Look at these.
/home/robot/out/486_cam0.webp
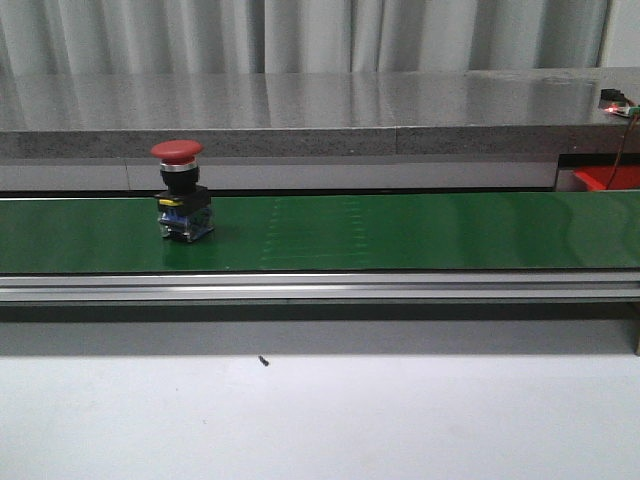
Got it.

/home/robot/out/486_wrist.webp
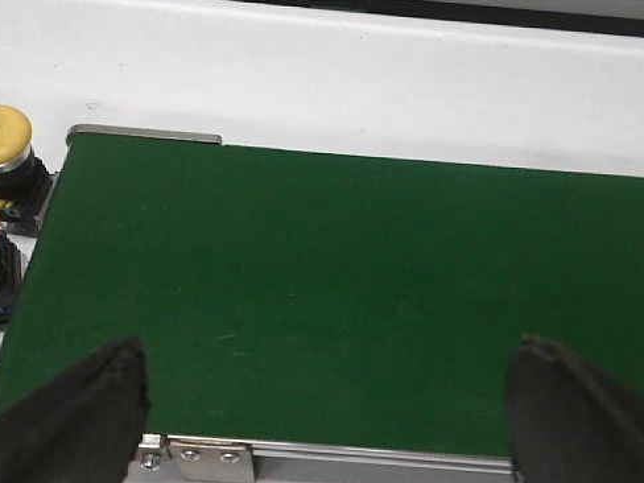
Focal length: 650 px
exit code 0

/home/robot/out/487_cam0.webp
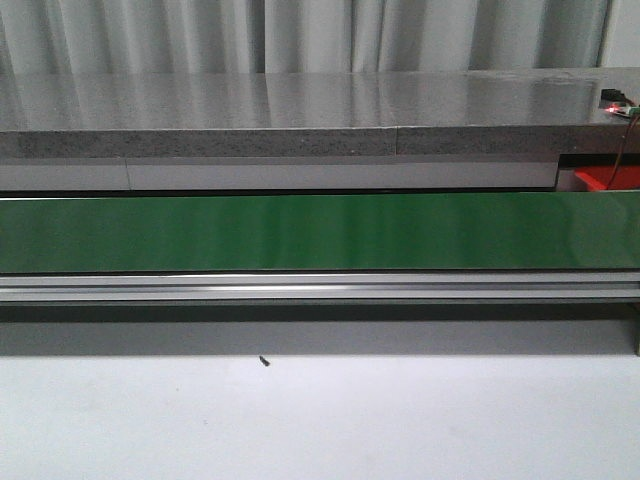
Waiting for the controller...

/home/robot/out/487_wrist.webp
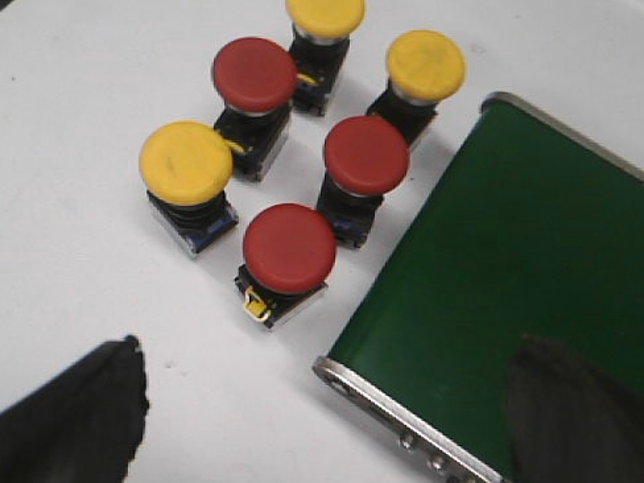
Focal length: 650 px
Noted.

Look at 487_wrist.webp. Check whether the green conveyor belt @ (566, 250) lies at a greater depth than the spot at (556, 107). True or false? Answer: False
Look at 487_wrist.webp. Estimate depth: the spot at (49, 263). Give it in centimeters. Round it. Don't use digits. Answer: Thirty-two centimetres
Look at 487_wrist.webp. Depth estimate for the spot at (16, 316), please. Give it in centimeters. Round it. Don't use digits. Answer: Thirty-one centimetres
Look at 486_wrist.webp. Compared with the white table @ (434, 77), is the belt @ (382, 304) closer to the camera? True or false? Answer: True
